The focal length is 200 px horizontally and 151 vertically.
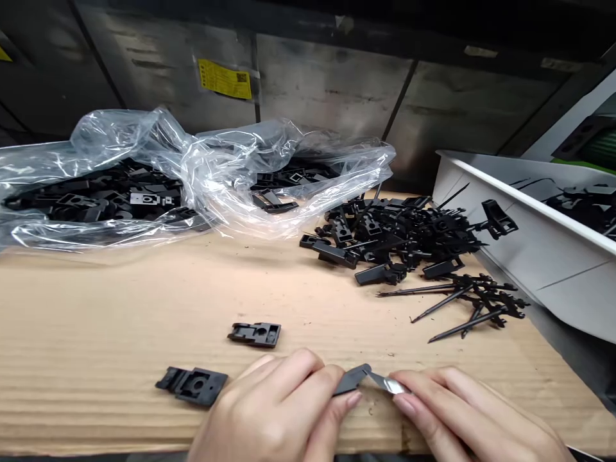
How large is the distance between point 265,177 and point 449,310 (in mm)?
370

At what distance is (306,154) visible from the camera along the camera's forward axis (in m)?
0.405

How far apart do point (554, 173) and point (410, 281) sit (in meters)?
0.533

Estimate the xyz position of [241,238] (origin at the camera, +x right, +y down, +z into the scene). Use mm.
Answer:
(-86, 12, 272)

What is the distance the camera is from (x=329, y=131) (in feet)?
1.129

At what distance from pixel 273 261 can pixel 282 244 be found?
34mm

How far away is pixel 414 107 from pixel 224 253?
0.478m

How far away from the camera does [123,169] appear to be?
33.4 centimetres

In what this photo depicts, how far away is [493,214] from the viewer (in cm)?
22.4

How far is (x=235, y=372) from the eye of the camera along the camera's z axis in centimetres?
15.2

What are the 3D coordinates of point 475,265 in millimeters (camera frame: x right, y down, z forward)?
(236, 64, 273)

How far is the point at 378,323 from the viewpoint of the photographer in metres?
0.190

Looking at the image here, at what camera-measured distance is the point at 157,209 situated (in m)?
0.262

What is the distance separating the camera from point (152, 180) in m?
0.295

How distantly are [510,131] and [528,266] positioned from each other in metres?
0.395

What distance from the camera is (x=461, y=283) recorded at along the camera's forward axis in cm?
22.0

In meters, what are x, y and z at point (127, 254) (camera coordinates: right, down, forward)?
(-0.197, 0.033, 0.236)
